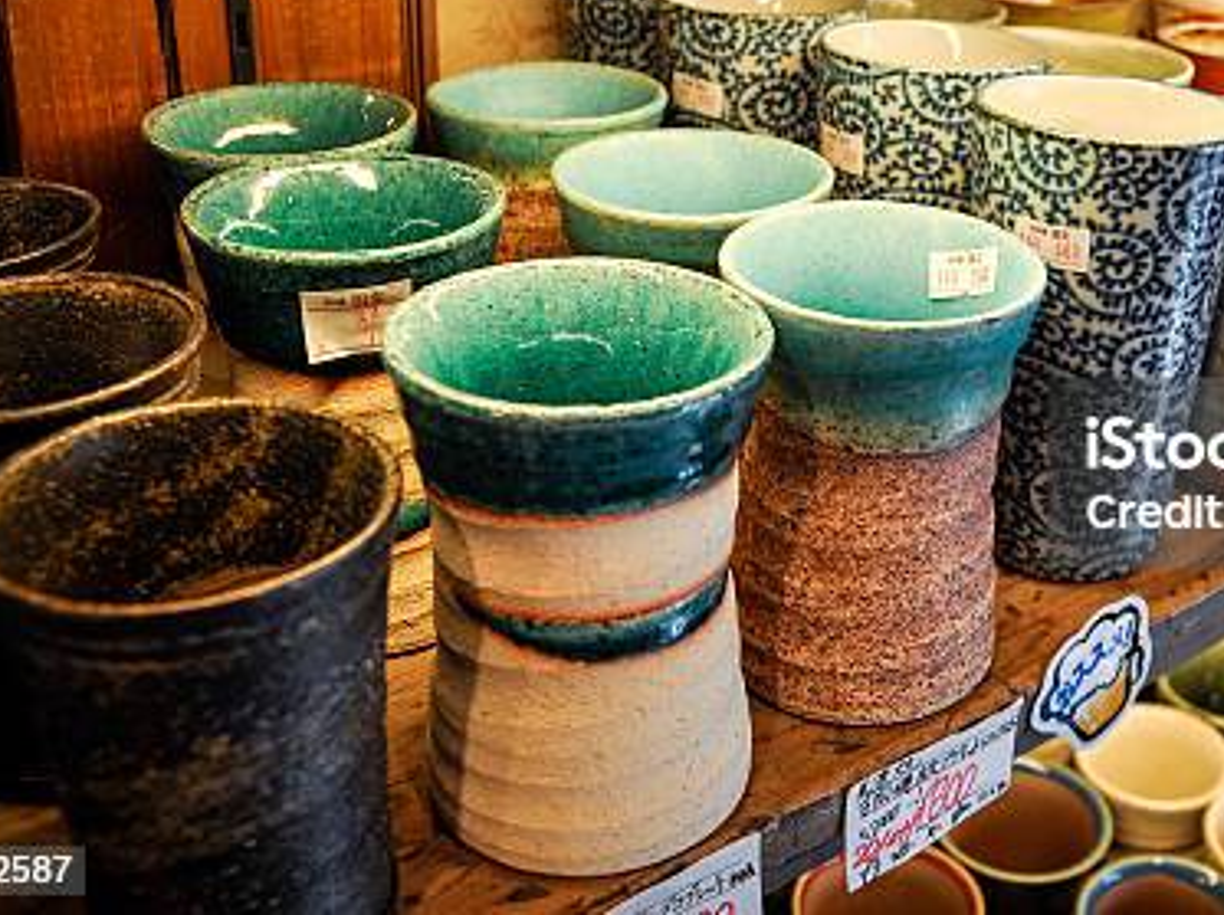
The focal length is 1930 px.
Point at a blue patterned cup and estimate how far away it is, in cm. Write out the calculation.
Pixel: (1104, 293)
Edges: (1071, 575), (1123, 83)
Size in pixels = √((1123 - 1071)² + (575 - 83)²) = 495 px
True size ≈ 14.2 cm
Distance = focal length · true size / size in pixels = 1930 · 14.2 / 495 = 55.4 cm
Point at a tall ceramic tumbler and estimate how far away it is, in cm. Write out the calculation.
Pixel: (582, 555)
Edges: (575, 260), (589, 870)
Size in pixels = √((589 - 575)² + (870 - 260)²) = 610 px
True size ≈ 14.4 cm
Distance = focal length · true size / size in pixels = 1930 · 14.4 / 610 = 45.6 cm
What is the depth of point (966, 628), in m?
0.534
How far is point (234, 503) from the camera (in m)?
0.442
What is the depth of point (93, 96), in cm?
61.4
